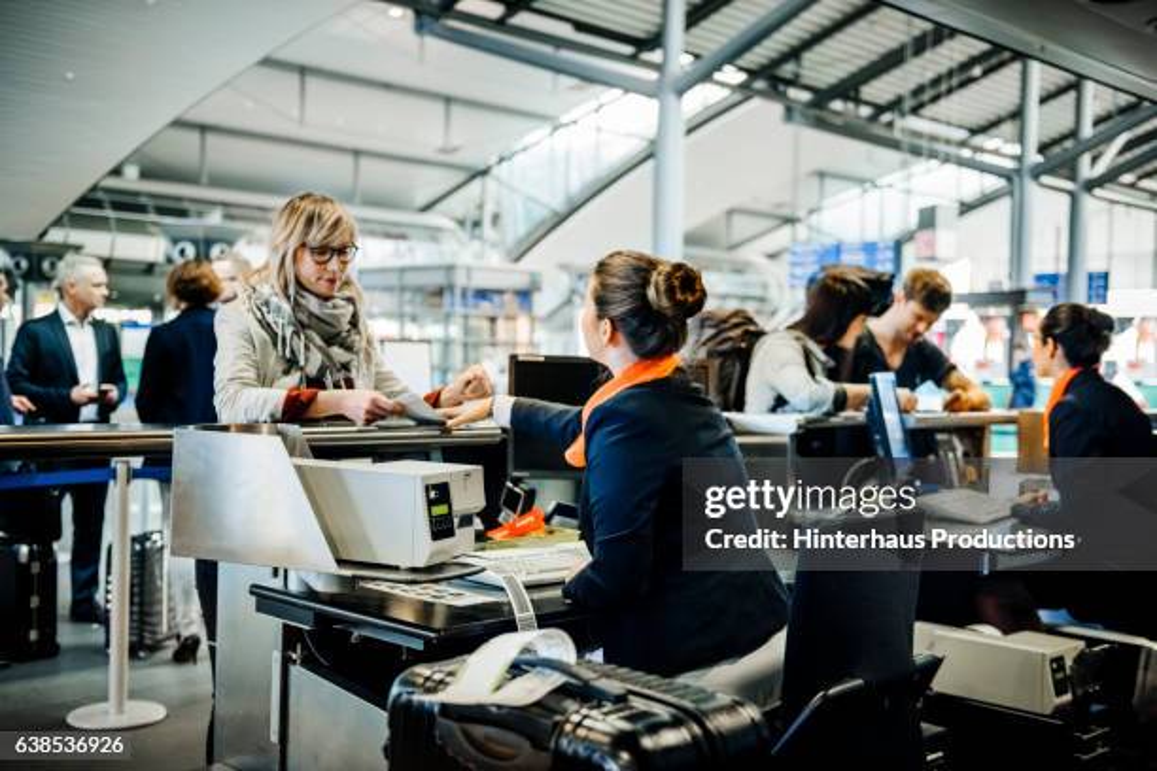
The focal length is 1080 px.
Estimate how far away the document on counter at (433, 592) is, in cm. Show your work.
Edges: (363, 581), (502, 601)
Physical size ≈ 25.9 cm
Size in pixels = √((502 - 363)² + (601 - 581)²) = 140 px
Distance = focal length · physical size / size in pixels = 1080 · 25.9 / 140 = 199.8 cm
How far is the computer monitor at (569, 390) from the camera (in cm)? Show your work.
Edges: (562, 355), (562, 475)
Physical size ≈ 32.5 cm
Size in pixels = 475 - 355 = 120 px
Distance = focal length · physical size / size in pixels = 1080 · 32.5 / 120 = 292.5 cm
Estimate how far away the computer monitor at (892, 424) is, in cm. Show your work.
Edges: (877, 373), (898, 476)
Physical size ≈ 33.3 cm
Size in pixels = √((898 - 877)² + (476 - 373)²) = 105 px
Distance = focal length · physical size / size in pixels = 1080 · 33.3 / 105 = 342.5 cm
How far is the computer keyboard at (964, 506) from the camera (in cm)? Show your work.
Edges: (918, 499), (1011, 513)
Physical size ≈ 29.0 cm
Size in pixels = √((1011 - 918)² + (513 - 499)²) = 94 px
Distance = focal length · physical size / size in pixels = 1080 · 29.0 / 94 = 333.2 cm
